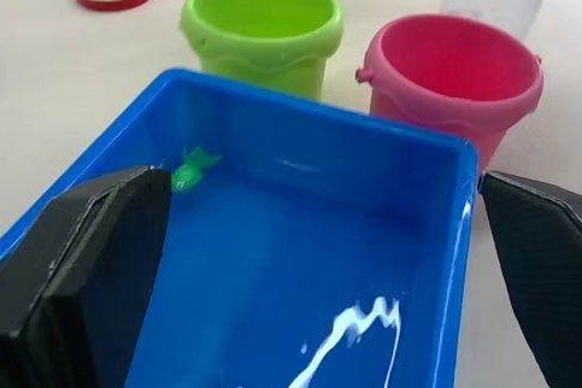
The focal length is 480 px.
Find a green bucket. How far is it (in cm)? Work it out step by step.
Pixel: (257, 46)
Edges: (183, 7), (337, 45)
Size in the image = √((337 - 183)² + (45 - 7)²) = 159 px
True size ≈ 10.9 cm
Depth = focal length × true size / size in the image = 480 × 10.9 / 159 = 32.9 cm
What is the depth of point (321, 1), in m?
0.362
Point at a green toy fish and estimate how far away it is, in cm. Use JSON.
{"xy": [187, 176], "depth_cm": 30.7}
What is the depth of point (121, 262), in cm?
6.9
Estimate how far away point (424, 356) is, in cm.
19.0
